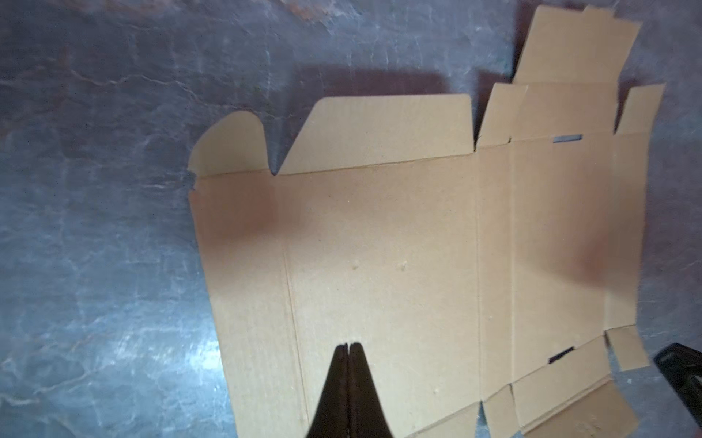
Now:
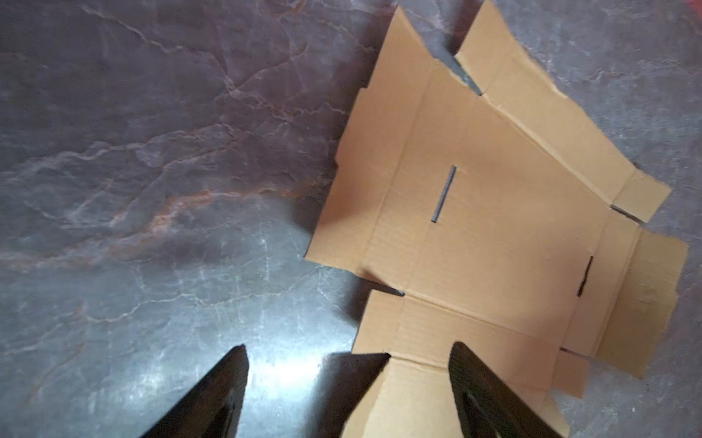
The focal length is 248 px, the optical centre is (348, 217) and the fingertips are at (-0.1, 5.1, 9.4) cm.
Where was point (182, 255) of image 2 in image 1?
[182, 38]
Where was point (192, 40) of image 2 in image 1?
out of view
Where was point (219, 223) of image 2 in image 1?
[225, 17]
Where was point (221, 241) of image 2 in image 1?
[223, 37]
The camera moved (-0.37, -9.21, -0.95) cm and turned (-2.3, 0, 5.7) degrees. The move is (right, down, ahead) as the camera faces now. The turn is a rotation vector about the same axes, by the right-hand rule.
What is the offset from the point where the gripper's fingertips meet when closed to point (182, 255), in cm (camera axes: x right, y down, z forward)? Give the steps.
Match in image 1: (182, 38)
Lens distortion: small
Corrected for the turn = (182, 38) rotated by (2.3, 0, -5.7) degrees = (159, 41)
Disparity in y = 41 - 255 = -214 px
Pixels from centre = 41 - 217 = -176 px
Depth = (focal length · move down - pixels from centre · move ahead) / disparity = (248 · (-9.21) - (-176) · (-0.95)) / (-214) = (-2284.08 - 167.2) / (-214) = -2451.28 / (-214) = 11.5 cm
Right of the camera = (x - centre x) · depth / focal length = (182 - 348) · 11.5 / 248 = -7.7 cm
Down from the camera = (y - centre y) · depth / focal length = (255 - 217) · 11.5 / 248 = 1.8 cm
Offset = (right, down, depth) - fingertips = (-7.7, 1.8, 11.5) - (-0.1, 5.1, 9.4) = (-7.6, -3.3, 2.1) cm
Between the fingers? no
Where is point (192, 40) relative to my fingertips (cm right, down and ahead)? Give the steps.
Match in image 1: out of view, so can't triangulate
Depth by eye ≈ 11.3 cm
Right of the camera ≈ -7.2 cm
Down from the camera ≈ -7.6 cm
Offset = (right, down, depth) - fingertips = (-7.2, -7.6, 11.3) - (-0.1, 5.1, 9.4) = (-7.1, -12.7, 1.9) cm
Between the fingers? no
